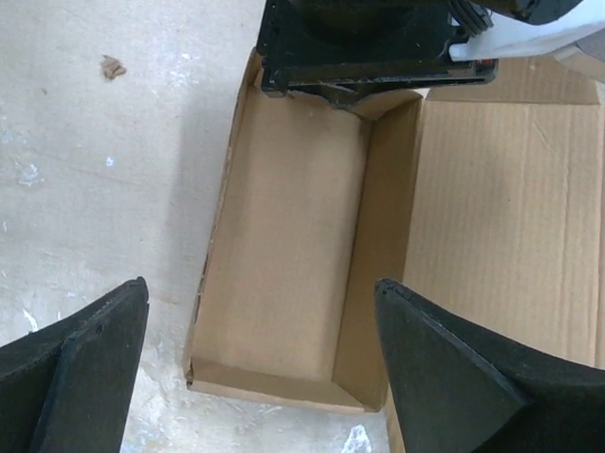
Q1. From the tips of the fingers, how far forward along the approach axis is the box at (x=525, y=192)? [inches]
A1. approx. 3.4 in

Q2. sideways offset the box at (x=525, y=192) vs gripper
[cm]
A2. 13.4 cm right

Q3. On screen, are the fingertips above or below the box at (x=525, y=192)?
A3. below

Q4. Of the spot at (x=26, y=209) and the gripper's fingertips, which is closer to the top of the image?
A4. the spot at (x=26, y=209)

